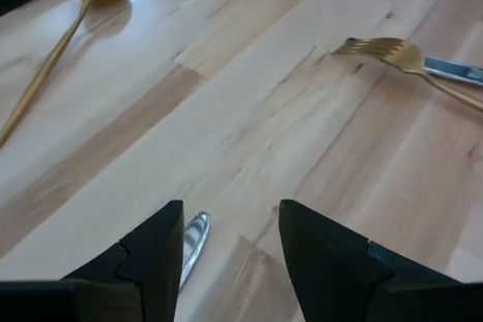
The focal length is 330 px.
Question: From the wrist camera's view, if the gripper slides left, is it moving away from or toward the gold shaft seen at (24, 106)?
Answer: toward

Question: Which way, left or right, is the correct direction to pan the camera to centre the gold shaft?
Answer: left

